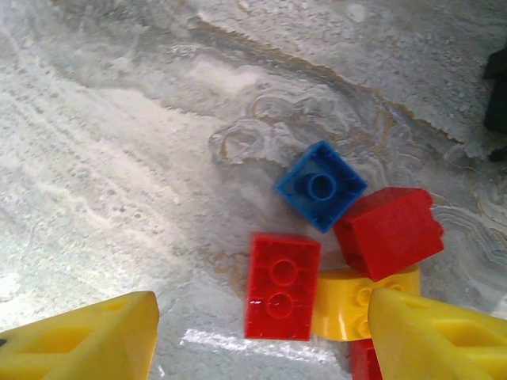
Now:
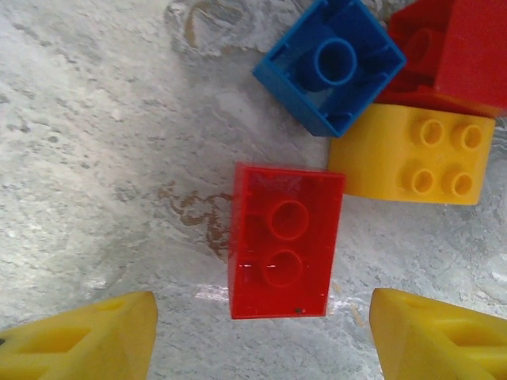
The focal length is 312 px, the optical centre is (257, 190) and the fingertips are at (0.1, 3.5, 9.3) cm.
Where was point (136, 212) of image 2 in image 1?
[184, 263]
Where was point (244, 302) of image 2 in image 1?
[253, 327]
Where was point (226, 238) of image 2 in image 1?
[243, 283]
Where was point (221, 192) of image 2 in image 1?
[240, 251]
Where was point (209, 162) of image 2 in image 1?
[233, 231]
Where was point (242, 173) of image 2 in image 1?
[253, 239]
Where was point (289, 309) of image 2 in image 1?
[284, 335]
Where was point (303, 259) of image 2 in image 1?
[293, 299]
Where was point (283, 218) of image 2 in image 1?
[280, 271]
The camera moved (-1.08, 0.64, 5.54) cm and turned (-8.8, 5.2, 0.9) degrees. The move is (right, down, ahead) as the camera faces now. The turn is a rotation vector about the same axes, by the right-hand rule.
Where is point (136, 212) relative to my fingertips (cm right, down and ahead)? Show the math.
Same point in image 1: (184, 263)
Lens distortion: small
Without the rotation = (184, 263) rotated by (8.8, -5.2, -0.9) degrees = (156, 216)
Shift in x = 156 − 136 = 20 px
Pixels from centre = 156 − 257 = -101 px
Depth = (focal length × move right − pixels from centre × move ahead) / shift = (312 × (-1.08) − (-101) × 5.54) / 20 = (-336.96 − (-559.54)) / 20 = 222.58 / 20 = 11.1 cm
Right of the camera = (x − centre x) × depth / focal length = (136 − 257) × 11.1 / 312 = -4.3 cm
Down from the camera = (y − centre y) × depth / focal length = (212 − 190) × 11.1 / 312 = 0.8 cm
From the fingertips = (right, down, depth) − fingertips = (-4.3, 0.8, 11.1) − (0.1, 3.5, 9.3) = (-4.4, -2.7, 1.8) cm
Is that point where the fingertips would close? no
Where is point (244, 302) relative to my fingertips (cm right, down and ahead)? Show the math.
Same point in image 1: (253, 327)
Lens distortion: small
Without the rotation = (253, 327) rotated by (8.8, -5.2, -0.9) degrees = (227, 274)
Shift in y = 274 − 302 = -28 px
Pixels from centre = 274 − 190 = 84 px
Depth = (focal length × move down − pixels from centre × move ahead) / shift = (312 × 0.64 − 84 × 5.54) / (-28) = (199.68 − 465.36) / (-28) = -265.68 / (-28) = 9.5 cm
Right of the camera = (x − centre x) × depth / focal length = (244 − 257) × 9.5 / 312 = -0.4 cm
Down from the camera = (y − centre y) × depth / focal length = (302 − 190) × 9.5 / 312 = 3.4 cm
From the fingertips = (right, down, depth) − fingertips = (-0.4, 3.4, 9.5) − (0.1, 3.5, 9.3) = (-0.5, -0.1, 0.2) cm
Is that point where the fingertips would close? yes
